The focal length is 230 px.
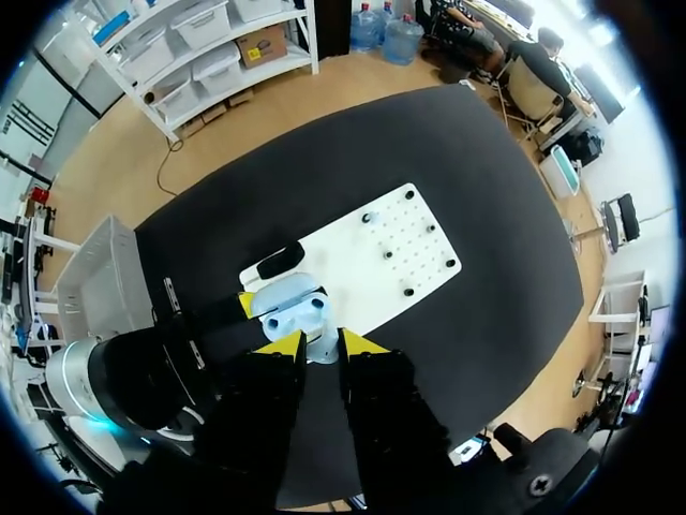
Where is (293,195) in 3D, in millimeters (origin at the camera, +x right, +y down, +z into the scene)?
(-56, -83, 338)

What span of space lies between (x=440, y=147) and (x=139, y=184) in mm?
1820

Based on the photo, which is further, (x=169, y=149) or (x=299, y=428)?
(x=169, y=149)

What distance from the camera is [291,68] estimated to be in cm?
116.4

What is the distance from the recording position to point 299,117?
121.6cm

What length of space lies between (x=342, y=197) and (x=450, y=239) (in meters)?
0.18

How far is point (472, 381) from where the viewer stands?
27.9cm

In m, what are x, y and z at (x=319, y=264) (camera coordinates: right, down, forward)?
(-0.013, 0.019, 0.309)

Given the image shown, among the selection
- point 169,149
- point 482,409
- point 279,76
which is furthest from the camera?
point 279,76

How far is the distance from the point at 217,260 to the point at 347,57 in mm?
1882

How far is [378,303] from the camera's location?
0.30 m

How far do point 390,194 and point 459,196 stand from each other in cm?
12.9

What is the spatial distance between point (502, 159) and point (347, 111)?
33.9 centimetres

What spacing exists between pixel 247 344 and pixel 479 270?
38.0 cm

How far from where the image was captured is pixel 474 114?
1.211 ft

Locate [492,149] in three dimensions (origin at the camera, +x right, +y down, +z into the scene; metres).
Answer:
(0.343, -0.213, 0.352)

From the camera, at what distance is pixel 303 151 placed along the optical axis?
0.35 metres

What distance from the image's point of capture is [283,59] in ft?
3.77

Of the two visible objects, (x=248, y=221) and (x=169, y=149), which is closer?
(x=248, y=221)

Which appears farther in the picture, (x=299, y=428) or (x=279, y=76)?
(x=279, y=76)

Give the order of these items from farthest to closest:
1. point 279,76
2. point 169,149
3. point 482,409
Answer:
point 279,76 → point 169,149 → point 482,409

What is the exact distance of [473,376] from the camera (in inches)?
11.05

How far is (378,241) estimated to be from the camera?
1.030 feet
